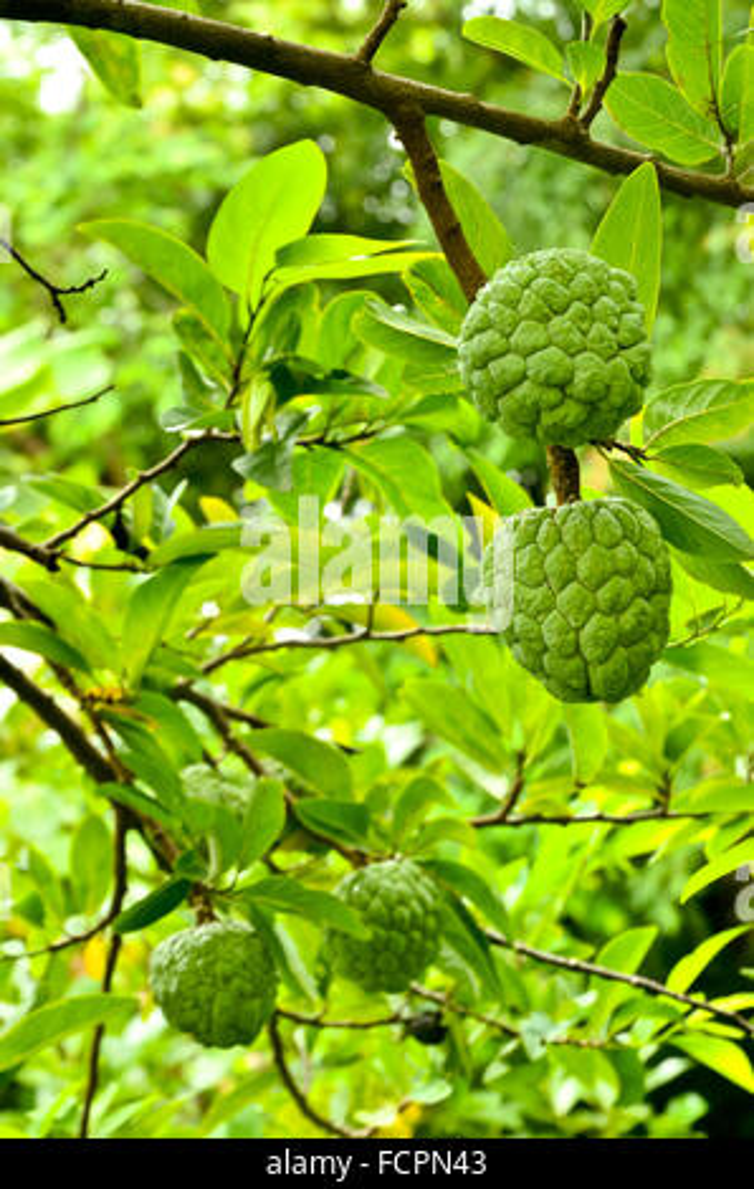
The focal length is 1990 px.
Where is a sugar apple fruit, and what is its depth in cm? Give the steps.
Location: (583, 595)
Opposite edges: (552, 509), (618, 699)
Size in pixels = √((618 − 552)² + (699 − 509)²) = 201 px
Actual size ≈ 7.4 cm
Distance = focal length × actual size / size in pixels = 1990 × 7.4 / 201 = 73.3 cm
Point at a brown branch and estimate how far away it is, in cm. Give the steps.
Location: (345, 641)
Opposite edges: (203, 666), (494, 628)
Size in pixels = √((494 − 203)² + (666 − 628)²) = 293 px
Actual size ≈ 16.2 cm
Distance = focal length × actual size / size in pixels = 1990 × 16.2 / 293 = 110.0 cm
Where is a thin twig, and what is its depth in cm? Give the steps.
Location: (110, 965)
Opposite edges: (84, 1137), (125, 813)
Size in pixels = √((125 − 84)² + (1137 − 813)²) = 327 px
Actual size ≈ 18.2 cm
Distance = focal length × actual size / size in pixels = 1990 × 18.2 / 327 = 110.8 cm
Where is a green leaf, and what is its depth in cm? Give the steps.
Location: (266, 216)
Opposite edges: (223, 284), (312, 142)
Size in pixels = √((312 − 223)² + (284 − 142)²) = 168 px
Actual size ≈ 7.0 cm
Distance = focal length × actual size / size in pixels = 1990 × 7.0 / 168 = 82.9 cm
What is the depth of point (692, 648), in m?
0.924
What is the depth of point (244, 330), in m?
0.888
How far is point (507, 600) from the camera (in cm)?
75.5
